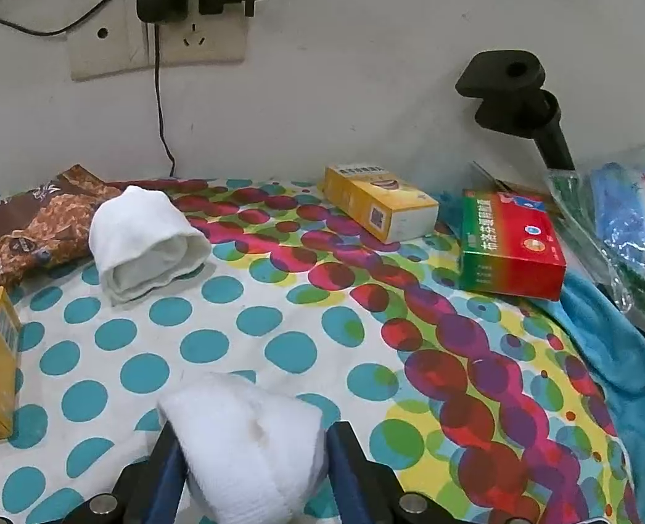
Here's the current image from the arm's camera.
Query: Let me know the depth of pixel 169,495. No need to be exact.
Result: 77 mm.
Query: Please give distance of the rolled white sock seen at 250,454 from pixel 169,495. No need to be exact.
Result: 25 mm.
Query: closer one? pixel 410,52 / the rolled white sock seen at 250,454
Result: The rolled white sock seen at 250,454.
Query: checking depth order, pixel 483,466 or pixel 401,120 nearer the camera?
Result: Pixel 483,466.
